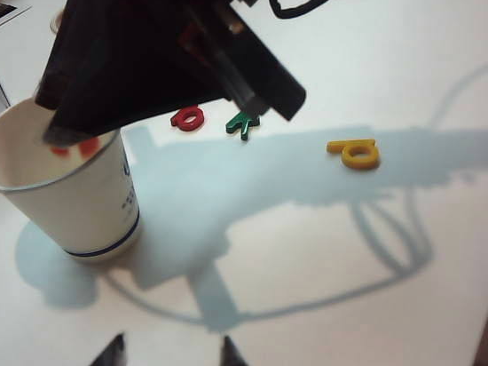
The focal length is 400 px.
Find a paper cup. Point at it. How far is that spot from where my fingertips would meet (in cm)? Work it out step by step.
Where the fingertips would meet: at (172, 352), depth ≈ 9.5 cm
Paper cup: at (81, 198), depth ≈ 19.7 cm
Ahead = object depth − fingertip depth = 19.7 − 9.5 = 10.2 cm
Right of the fingertips ≈ -5.4 cm
Down from the fingertips ≈ -3.4 cm
Total distance = √(ahead² + right² + down²) = √(10.2² + (-5.4)² + (-3.4)²) = 12.0 cm
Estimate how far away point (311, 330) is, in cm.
20.8
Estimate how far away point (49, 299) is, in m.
0.238
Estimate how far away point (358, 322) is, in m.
0.208
